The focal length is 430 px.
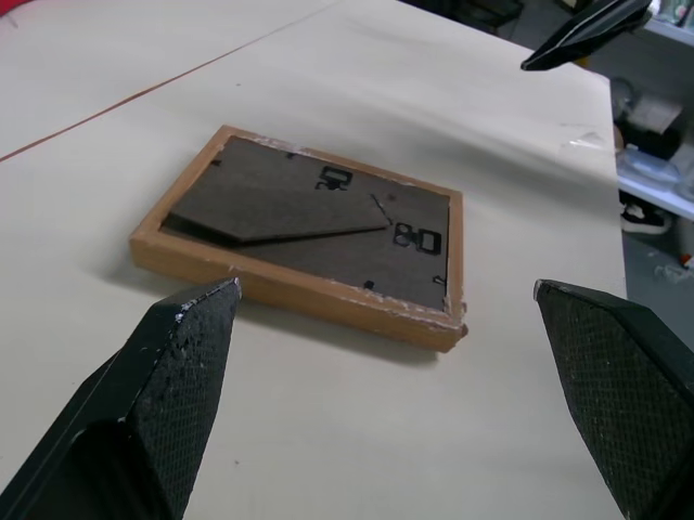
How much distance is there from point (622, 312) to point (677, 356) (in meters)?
0.01

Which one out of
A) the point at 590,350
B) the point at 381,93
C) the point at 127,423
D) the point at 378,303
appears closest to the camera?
the point at 127,423

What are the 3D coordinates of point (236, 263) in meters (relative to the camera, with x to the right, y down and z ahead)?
(-0.050, 0.001, 0.197)

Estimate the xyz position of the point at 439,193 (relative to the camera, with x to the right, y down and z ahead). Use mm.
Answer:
(60, -44, 276)

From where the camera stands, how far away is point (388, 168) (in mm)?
329

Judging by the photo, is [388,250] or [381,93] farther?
[381,93]

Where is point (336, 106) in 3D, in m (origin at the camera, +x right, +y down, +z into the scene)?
(-0.009, -0.138, 0.379)

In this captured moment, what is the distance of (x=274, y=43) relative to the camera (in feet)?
1.49

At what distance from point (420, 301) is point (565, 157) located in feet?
0.98

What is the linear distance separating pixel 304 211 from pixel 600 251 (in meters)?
0.23

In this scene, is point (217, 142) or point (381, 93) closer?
point (217, 142)

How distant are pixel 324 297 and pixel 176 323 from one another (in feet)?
0.43

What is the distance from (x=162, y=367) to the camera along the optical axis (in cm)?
6.3

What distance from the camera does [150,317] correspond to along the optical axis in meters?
0.07

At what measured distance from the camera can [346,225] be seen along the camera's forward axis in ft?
0.76

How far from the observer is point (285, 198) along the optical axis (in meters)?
0.24

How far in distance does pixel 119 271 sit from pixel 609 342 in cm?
21.1

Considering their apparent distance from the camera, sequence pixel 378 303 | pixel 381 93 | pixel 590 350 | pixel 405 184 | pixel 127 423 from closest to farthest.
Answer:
1. pixel 127 423
2. pixel 590 350
3. pixel 378 303
4. pixel 405 184
5. pixel 381 93

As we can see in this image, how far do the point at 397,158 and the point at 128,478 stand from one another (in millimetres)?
312

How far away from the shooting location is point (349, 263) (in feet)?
0.71

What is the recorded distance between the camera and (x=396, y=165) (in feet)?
1.10

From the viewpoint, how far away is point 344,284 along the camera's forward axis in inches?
8.06

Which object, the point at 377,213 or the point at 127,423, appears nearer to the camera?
the point at 127,423
